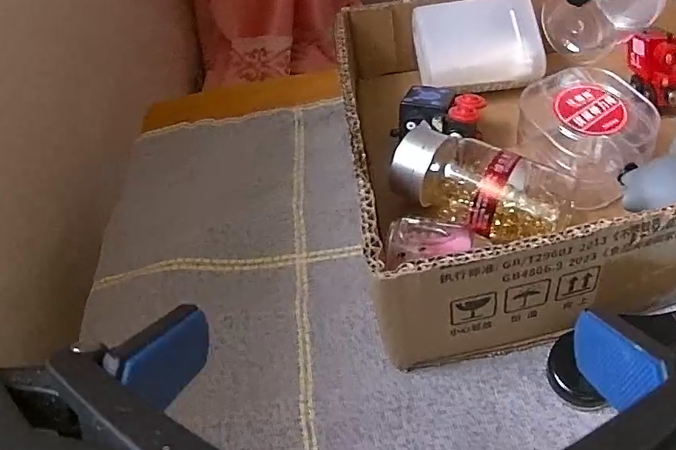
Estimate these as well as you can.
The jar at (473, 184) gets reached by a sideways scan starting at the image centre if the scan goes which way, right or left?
right
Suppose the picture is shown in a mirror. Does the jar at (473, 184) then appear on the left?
yes
